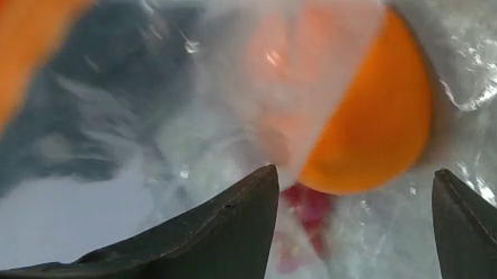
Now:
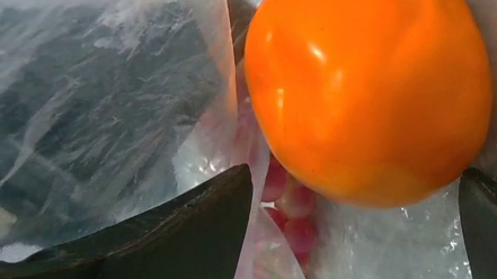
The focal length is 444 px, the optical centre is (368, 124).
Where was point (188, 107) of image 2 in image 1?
moved
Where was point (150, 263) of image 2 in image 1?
on the gripper
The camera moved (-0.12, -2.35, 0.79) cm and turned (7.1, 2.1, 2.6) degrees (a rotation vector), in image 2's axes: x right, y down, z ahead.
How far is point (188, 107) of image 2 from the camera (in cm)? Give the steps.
Same point in image 1: it moved, so can't triangulate
Estimated depth ~ 14.4 cm
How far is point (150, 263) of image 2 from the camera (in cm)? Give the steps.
Same point in image 1: it moves with the camera, so can't triangulate
Estimated depth ~ 8.5 cm
